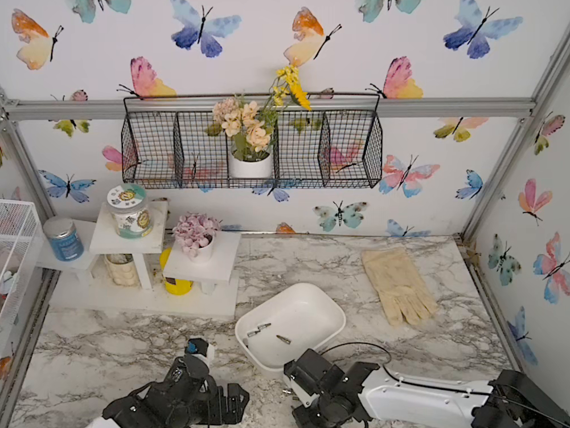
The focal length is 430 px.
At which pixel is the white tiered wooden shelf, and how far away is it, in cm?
(150, 275), 107.0 cm
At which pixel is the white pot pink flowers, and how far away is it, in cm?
(195, 232), 88.6 cm
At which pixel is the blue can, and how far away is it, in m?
(66, 244), 0.922 m
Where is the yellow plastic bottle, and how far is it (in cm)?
(176, 287), 105.5 cm
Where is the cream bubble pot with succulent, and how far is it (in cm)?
(121, 265), 104.7 cm
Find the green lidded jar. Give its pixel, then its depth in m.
(132, 217), 0.866 m
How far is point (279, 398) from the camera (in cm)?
93.0
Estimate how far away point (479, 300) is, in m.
1.10
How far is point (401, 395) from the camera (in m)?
0.57
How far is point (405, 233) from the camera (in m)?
1.25
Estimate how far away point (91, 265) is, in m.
0.96
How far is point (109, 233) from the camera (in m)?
0.92
